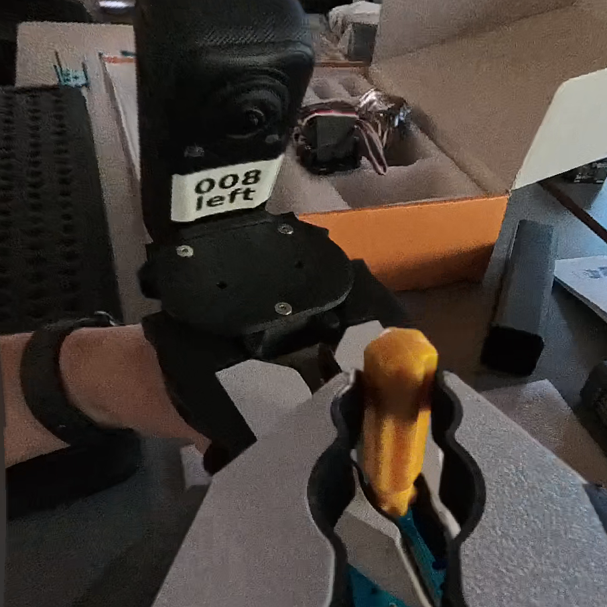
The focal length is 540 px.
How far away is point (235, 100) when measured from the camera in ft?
0.57

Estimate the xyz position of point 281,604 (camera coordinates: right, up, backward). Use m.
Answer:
(-0.003, -0.041, -0.068)

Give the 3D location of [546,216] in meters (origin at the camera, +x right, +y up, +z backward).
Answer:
(0.287, 0.099, -0.627)

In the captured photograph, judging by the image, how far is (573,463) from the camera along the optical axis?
0.34 meters

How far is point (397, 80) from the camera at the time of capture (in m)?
0.68

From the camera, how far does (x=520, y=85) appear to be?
0.62 metres

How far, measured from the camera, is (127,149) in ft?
2.21

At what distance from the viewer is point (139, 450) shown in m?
0.35

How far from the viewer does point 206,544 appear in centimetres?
8.1

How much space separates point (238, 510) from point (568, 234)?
606 millimetres

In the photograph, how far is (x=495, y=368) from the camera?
1.362 feet

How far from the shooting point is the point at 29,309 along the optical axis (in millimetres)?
441

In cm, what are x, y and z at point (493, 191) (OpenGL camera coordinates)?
(17.3, 9.6, -49.4)
